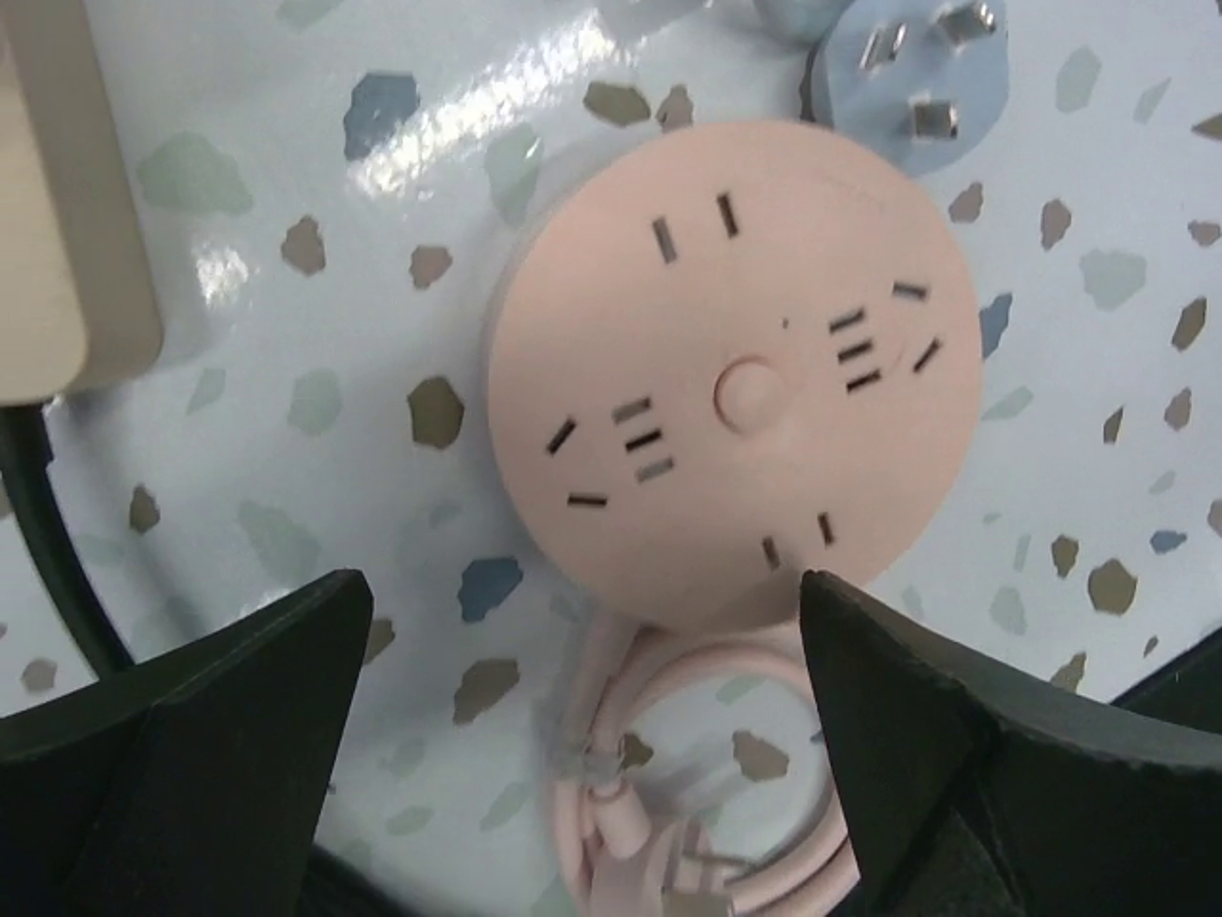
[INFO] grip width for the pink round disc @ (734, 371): 9.9 cm
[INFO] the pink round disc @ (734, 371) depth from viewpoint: 14.0 cm
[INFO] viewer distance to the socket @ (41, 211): 11.4 cm
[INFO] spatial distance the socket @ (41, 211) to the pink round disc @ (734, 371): 11.6 cm
